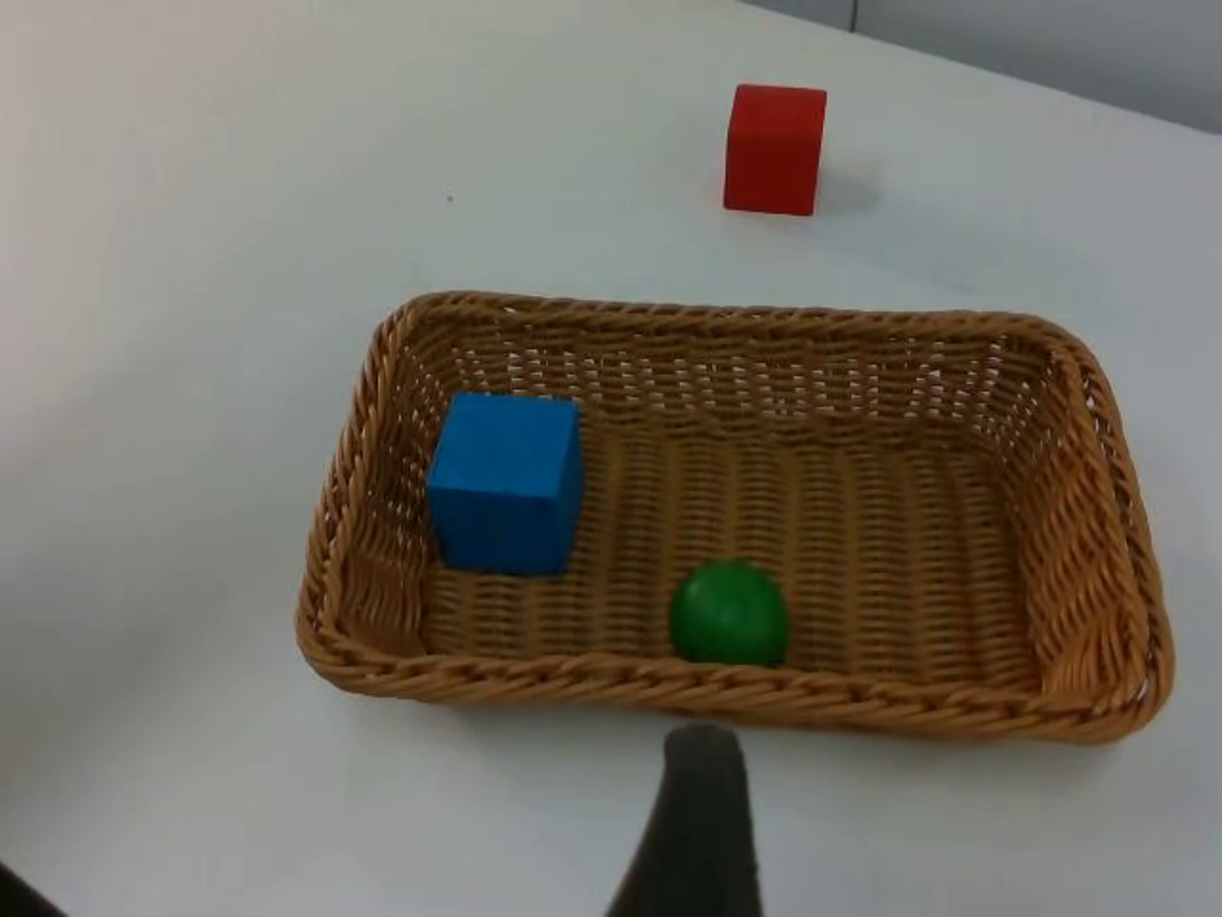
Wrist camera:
How wide does the hand have to open to take the red cube at (778, 146) in cm? Leave out the unit.
4.8
What's nearer the camera in this picture, the red cube at (778, 146) or the blue cube at (506, 484)?
blue cube
